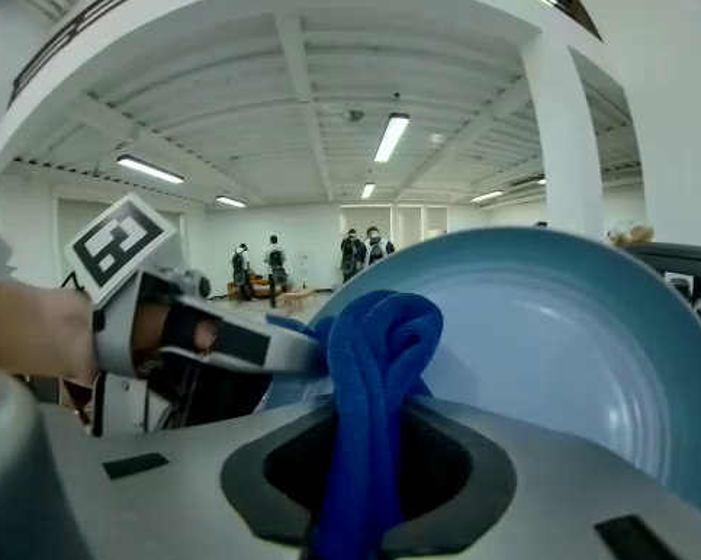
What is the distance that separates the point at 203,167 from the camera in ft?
10.596

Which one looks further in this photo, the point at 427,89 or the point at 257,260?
the point at 257,260

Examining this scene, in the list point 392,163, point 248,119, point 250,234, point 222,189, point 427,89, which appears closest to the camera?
point 427,89

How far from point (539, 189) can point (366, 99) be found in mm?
4061

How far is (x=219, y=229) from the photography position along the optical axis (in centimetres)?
519.7

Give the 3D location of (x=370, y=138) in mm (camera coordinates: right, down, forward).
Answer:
(245, -1955, 2721)

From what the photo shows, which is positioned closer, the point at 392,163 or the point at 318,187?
the point at 392,163

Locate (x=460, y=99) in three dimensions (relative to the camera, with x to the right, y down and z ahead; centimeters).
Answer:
(107.5, -186.7, 169.9)

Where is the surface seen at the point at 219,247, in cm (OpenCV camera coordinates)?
(-334.8, -83.6, 523.7)

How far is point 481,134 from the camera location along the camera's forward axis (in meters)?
2.020

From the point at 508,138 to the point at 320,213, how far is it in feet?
13.083

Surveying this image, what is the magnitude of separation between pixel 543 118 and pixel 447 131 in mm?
1928

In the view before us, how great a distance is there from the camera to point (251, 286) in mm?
4949

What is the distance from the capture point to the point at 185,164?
296.9 cm

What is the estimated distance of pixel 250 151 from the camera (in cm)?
295.4

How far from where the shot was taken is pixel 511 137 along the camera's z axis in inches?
86.54

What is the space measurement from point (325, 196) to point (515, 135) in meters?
3.834

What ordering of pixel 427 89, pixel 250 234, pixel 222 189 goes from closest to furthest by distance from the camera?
pixel 427 89 → pixel 222 189 → pixel 250 234

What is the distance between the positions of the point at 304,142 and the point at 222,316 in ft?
11.299

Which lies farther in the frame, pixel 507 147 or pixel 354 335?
pixel 507 147

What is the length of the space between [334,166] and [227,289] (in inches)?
155.97

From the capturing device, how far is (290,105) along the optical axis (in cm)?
178.9

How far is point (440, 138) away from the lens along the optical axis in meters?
2.611
